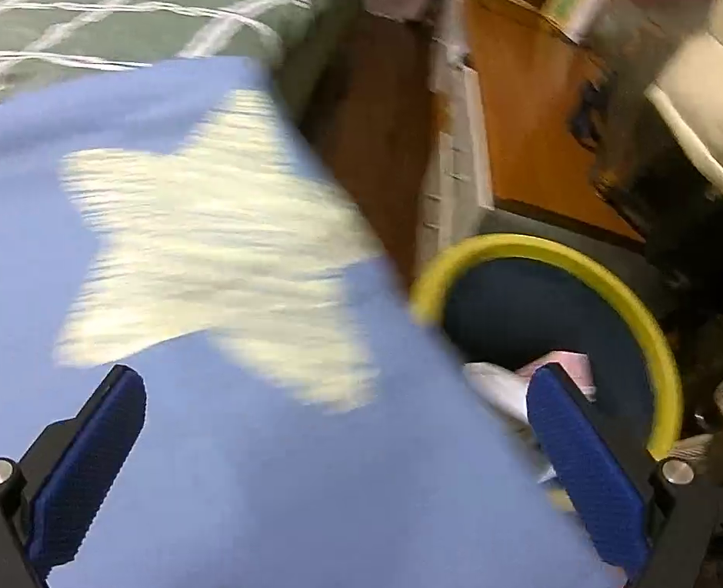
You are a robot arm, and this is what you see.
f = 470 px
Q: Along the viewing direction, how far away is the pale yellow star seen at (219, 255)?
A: Close to 25.7 cm.
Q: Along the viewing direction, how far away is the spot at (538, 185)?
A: Close to 69.1 cm.
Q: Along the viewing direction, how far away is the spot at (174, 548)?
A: Close to 16.4 cm.
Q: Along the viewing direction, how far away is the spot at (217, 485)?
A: Close to 18.5 cm.
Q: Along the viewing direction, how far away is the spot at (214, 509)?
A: Close to 17.8 cm.
